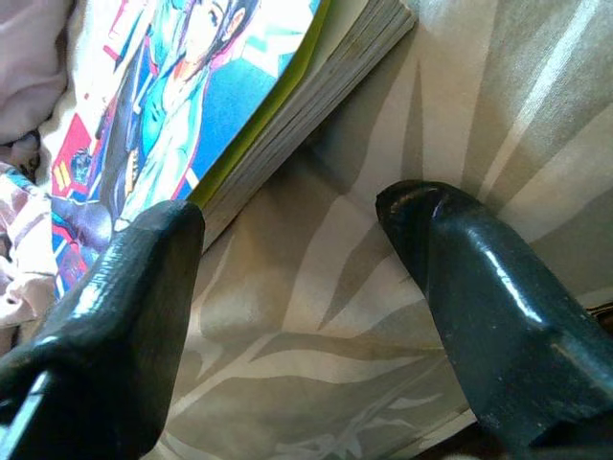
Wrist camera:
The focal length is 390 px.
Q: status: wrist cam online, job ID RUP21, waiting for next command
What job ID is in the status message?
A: RUP21
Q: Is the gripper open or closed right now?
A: open
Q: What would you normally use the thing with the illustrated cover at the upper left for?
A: It's normally used for reading.
Q: Tell me the distance between the camera and the book located at (163, 104). [centimeters] A rough figure will do.
A: about 13 centimetres
Q: Relative to the camera, is the point at (278, 21) farther off than the point at (255, 192)?
A: no
Q: Tell me how far into the scene the point at (346, 136) sits, measured from the camera. [centimeters] A rough figure will do.
A: about 9 centimetres
Q: Find the distance between the point at (465, 131) and the camera. [centimeters] A rough figure will do.
A: about 8 centimetres
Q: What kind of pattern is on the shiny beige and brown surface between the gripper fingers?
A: leaf-like pattern
